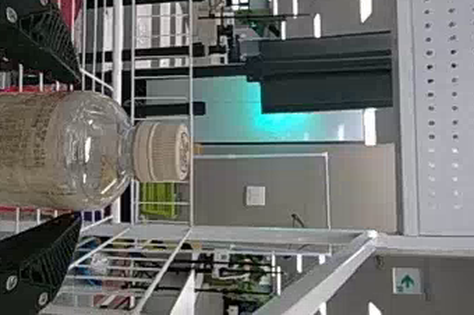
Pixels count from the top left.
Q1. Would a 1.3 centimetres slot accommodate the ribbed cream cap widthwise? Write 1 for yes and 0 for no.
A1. 0

